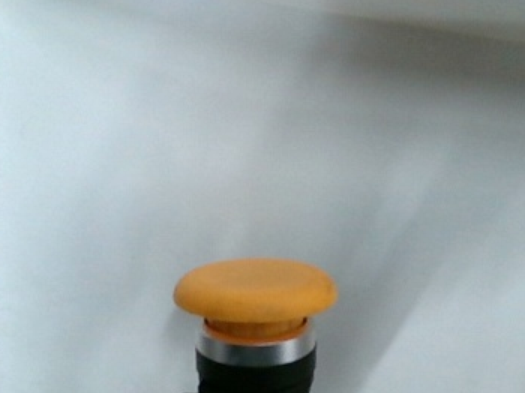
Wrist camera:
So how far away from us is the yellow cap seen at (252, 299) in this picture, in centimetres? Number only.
14.0
